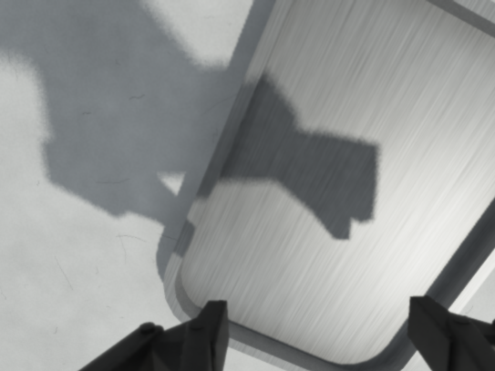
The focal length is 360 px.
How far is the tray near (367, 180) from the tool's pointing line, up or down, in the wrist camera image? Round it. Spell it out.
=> Five centimetres up.
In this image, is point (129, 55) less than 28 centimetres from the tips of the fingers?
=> Yes.
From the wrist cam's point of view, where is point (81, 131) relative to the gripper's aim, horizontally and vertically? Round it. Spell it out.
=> Ten centimetres left; seven centimetres up.
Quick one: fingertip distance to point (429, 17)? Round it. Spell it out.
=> Twelve centimetres.
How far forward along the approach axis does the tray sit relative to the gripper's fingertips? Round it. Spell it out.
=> Four centimetres.
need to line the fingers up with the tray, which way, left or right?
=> Right.
